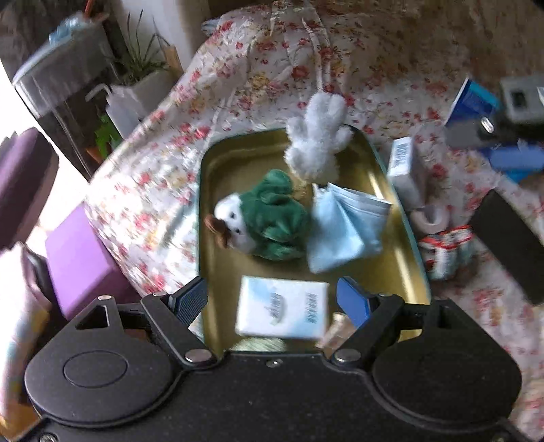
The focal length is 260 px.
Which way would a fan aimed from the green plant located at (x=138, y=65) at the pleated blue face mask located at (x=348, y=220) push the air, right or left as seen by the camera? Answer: right
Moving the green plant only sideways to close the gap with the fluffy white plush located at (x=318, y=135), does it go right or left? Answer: right
